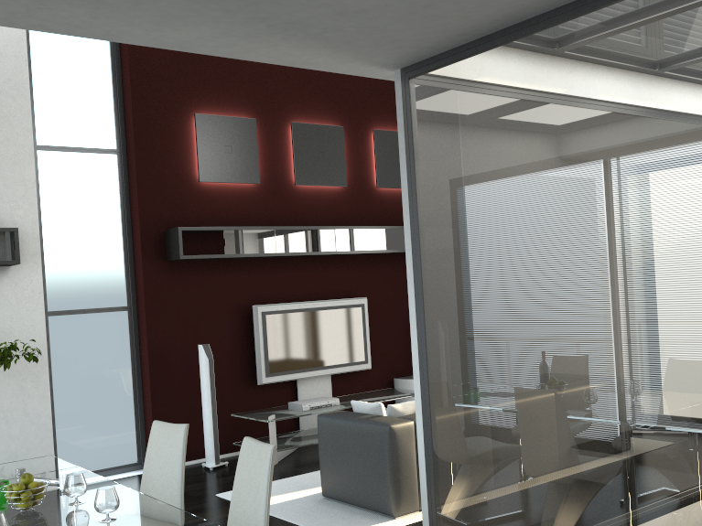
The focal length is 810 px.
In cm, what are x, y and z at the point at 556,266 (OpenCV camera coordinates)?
(86, 2, 335)

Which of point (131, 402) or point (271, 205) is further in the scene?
point (271, 205)

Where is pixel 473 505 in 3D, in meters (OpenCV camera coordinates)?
(0.58, 1.15, 3.80)

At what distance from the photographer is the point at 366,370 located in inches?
363

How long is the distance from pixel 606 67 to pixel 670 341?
108 cm

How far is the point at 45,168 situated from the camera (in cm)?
753

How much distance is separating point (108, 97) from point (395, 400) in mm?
4468

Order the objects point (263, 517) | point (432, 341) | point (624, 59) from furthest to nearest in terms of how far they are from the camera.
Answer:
point (432, 341)
point (263, 517)
point (624, 59)

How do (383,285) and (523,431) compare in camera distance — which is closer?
(523,431)

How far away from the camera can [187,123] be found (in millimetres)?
8130

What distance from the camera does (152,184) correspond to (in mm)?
7884

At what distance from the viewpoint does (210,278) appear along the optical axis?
8.17 meters

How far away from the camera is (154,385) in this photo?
7.76m

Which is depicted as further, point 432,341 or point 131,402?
point 131,402

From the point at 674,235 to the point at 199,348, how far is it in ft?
18.2

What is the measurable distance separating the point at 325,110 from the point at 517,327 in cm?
600

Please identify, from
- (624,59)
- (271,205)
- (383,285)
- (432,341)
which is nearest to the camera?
(624,59)

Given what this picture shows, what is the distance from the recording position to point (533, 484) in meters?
3.49

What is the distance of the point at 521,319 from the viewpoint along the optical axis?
352 cm

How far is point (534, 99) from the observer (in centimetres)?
342

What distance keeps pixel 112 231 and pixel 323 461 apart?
10.6 ft

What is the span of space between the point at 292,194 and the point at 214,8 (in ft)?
18.6

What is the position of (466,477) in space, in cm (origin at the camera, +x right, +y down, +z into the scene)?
(55, 103, 383)
